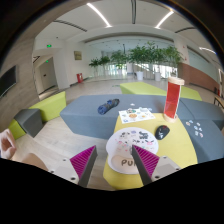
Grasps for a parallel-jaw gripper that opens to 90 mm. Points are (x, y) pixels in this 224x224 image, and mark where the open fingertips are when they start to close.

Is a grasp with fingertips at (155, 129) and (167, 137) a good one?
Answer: Yes

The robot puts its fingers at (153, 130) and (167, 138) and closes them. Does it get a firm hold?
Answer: Yes

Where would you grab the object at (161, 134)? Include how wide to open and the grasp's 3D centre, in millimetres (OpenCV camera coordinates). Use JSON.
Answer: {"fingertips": [[155, 129], [168, 137]], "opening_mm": 84, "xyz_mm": [241, 103, 368]}

